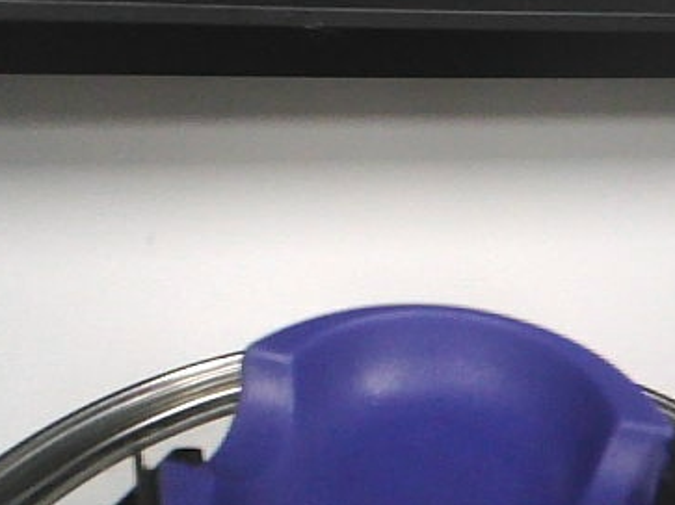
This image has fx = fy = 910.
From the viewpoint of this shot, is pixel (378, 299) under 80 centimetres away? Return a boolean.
true

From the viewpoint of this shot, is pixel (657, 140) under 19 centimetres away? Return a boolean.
false

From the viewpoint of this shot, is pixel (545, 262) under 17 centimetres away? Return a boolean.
false

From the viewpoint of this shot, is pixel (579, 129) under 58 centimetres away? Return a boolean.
true

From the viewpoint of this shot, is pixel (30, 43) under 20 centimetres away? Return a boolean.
false

